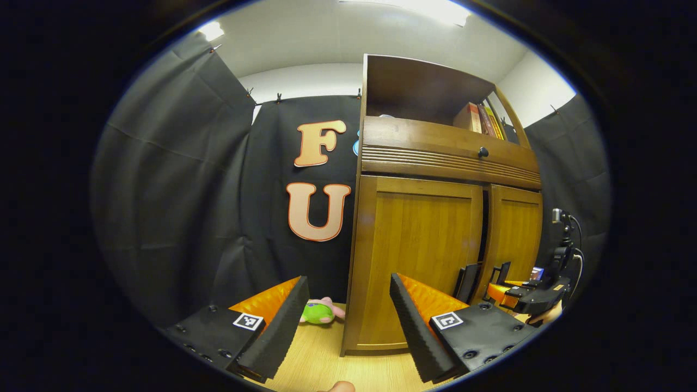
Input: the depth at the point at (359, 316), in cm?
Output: The camera is 30.2 cm from the point at (359, 316).
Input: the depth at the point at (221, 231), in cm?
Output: The camera is 66.1 cm from the point at (221, 231).
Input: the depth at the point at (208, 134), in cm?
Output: The camera is 56.4 cm from the point at (208, 134).
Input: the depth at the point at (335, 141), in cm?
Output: The camera is 90.1 cm from the point at (335, 141).
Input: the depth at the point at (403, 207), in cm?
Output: The camera is 32.5 cm from the point at (403, 207).
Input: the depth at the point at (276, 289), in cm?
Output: The camera is 11.2 cm from the point at (276, 289).
